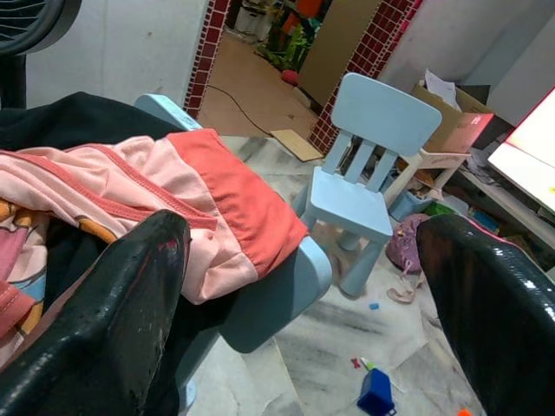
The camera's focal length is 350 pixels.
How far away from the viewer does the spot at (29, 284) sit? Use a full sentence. In camera coordinates, the spot at (29, 284) has a depth of 21 cm.
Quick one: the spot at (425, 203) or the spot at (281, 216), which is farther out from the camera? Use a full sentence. Between the spot at (281, 216) and the spot at (425, 203), the one lying at greater depth is the spot at (425, 203).
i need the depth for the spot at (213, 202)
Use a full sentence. From the lens, the spot at (213, 202) is about 33 cm away.
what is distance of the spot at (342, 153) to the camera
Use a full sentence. The spot at (342, 153) is at a depth of 131 cm.
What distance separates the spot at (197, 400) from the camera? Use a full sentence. The photo places the spot at (197, 400) at a depth of 85 cm.
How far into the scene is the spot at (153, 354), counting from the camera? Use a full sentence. From where the picture was taken, the spot at (153, 354) is about 8 cm away.
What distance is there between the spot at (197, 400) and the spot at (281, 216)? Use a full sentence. From the spot at (197, 400) to the spot at (281, 216) it is 70 cm.
